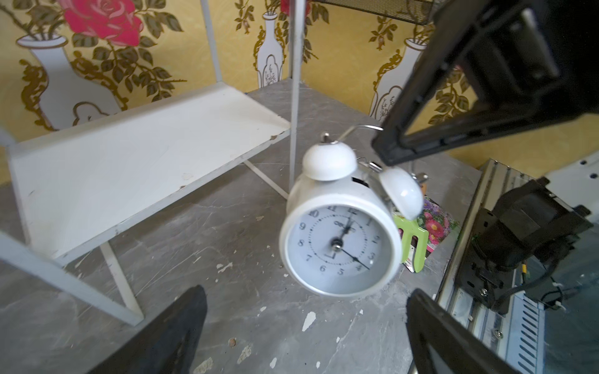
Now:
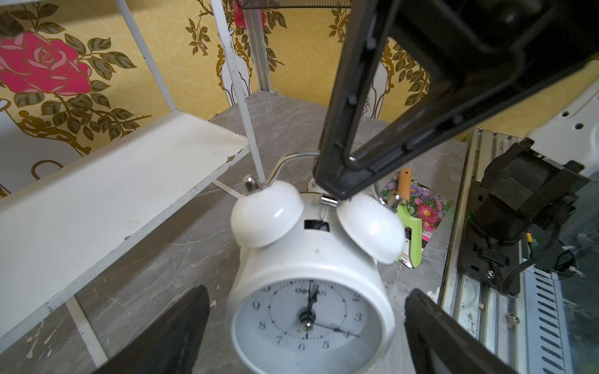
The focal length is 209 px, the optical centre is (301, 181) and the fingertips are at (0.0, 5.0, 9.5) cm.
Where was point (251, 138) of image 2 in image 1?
[294, 122]
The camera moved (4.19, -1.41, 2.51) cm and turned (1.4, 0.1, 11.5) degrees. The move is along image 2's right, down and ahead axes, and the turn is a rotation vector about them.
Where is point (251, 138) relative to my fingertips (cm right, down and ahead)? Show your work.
Same point in image 1: (294, 122)
Lens distortion: small
Corrected for the turn = (294, 122) rotated by (-1.4, -0.1, -11.5) degrees = (283, 130)
Parallax in x = 283 - 251 = 32 px
Pixels from centre = 283 - 301 = -18 px
Depth = (focal length * move right - pixels from centre * move ahead) / parallax = (209 * 4.19 - (-18) * 2.51) / 32 = (875.71 - (-45.18)) / 32 = 920.89 / 32 = 28.8 cm
Right of the camera ≈ -6.8 cm
Down from the camera ≈ -5.5 cm
From the fingertips = (right, down, depth) - fingertips = (-6.8, -5.5, 28.8) - (0.0, 5.0, 9.5) = (-6.8, -10.5, 19.3) cm
Is that point where the fingertips would close? no
